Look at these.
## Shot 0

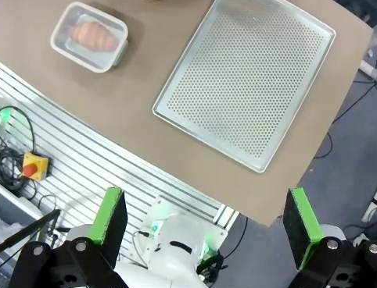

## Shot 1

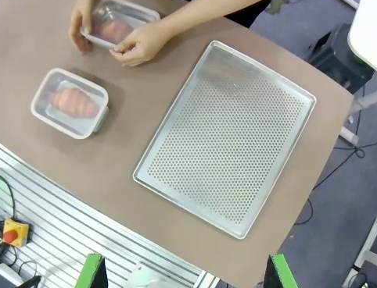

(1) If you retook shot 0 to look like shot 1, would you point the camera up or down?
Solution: up
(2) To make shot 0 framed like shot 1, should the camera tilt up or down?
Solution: up
